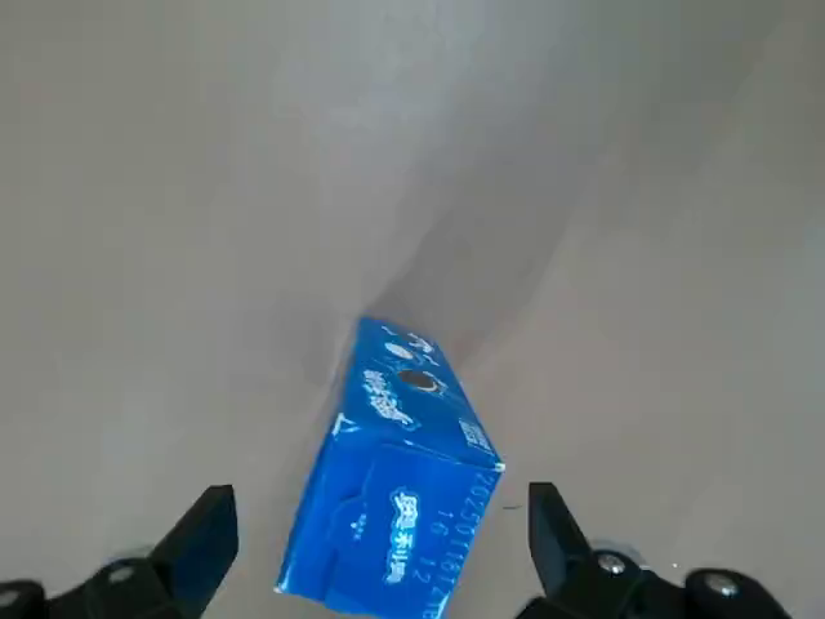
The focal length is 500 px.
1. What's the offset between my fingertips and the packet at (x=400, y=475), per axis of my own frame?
right 0 centimeters; up 1 centimeter; back 1 centimeter
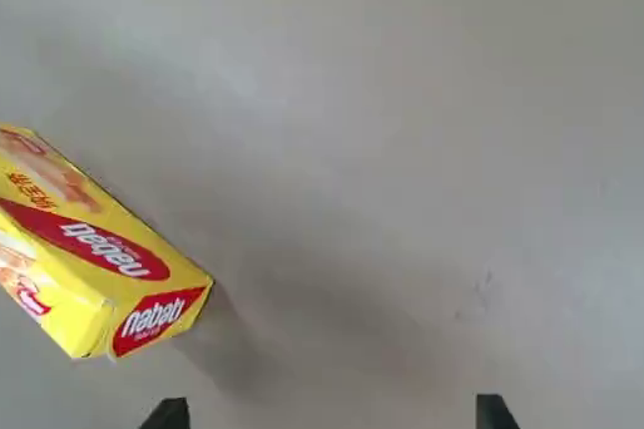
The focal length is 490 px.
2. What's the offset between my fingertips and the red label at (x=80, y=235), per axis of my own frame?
left 16 centimeters; up 4 centimeters; forward 13 centimeters
